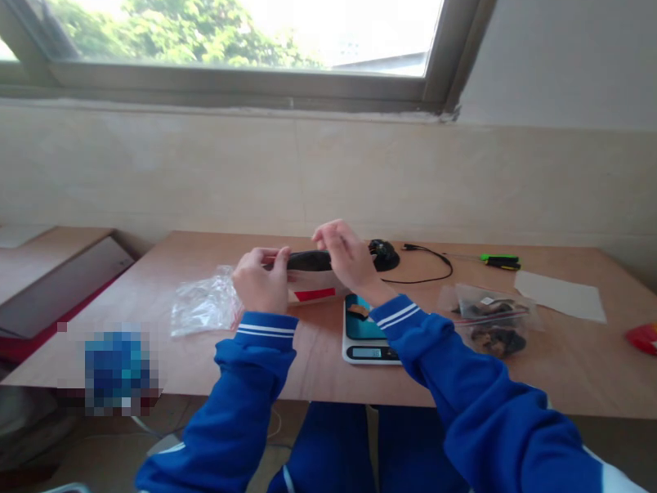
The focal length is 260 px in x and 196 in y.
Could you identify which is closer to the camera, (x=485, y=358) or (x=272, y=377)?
(x=485, y=358)

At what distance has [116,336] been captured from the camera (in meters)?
0.426

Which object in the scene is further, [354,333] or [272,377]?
[354,333]

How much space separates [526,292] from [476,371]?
1.435 feet

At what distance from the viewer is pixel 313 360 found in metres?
0.427

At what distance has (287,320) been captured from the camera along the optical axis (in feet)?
0.991

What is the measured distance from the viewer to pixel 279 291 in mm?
312

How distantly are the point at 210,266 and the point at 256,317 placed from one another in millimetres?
418

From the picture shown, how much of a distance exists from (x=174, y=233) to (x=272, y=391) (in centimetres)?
68.3

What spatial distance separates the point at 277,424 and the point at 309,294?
627 millimetres

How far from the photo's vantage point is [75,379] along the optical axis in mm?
437

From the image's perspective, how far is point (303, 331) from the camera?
47.6 cm

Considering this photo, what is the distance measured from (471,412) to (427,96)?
622mm

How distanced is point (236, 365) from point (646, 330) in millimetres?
669

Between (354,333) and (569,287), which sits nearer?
(354,333)

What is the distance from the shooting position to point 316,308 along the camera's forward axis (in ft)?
1.678

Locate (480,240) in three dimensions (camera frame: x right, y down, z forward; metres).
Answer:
(0.429, -0.022, 0.714)

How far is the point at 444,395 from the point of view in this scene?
0.829ft

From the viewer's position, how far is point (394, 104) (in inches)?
19.80

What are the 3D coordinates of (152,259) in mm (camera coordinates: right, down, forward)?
(-438, 48, 685)

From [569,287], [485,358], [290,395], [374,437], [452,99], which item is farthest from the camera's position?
[569,287]

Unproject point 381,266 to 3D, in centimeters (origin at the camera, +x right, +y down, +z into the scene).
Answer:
(13.2, 7.0, 64.3)

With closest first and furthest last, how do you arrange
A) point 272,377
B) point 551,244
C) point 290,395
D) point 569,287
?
point 272,377, point 290,395, point 569,287, point 551,244
